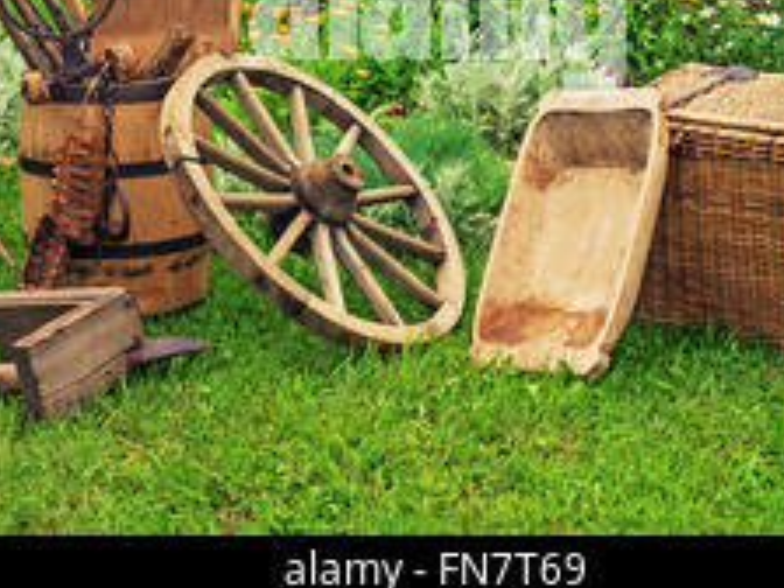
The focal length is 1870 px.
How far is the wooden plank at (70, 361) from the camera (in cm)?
421.9
